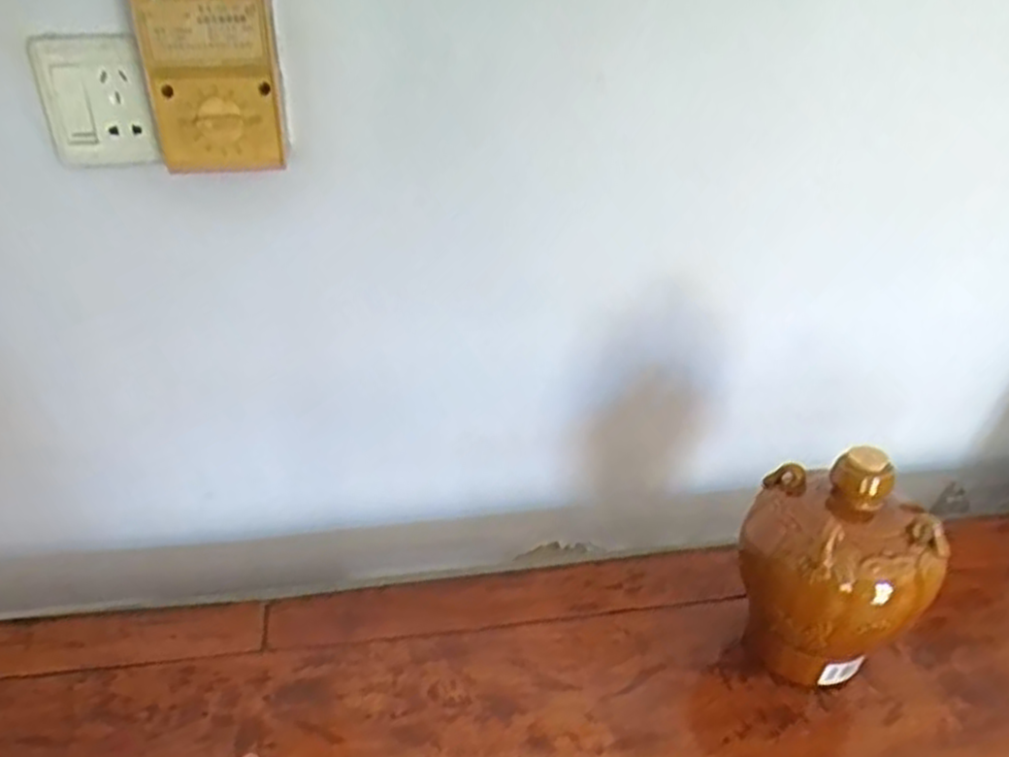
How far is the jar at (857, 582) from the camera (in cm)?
65.3
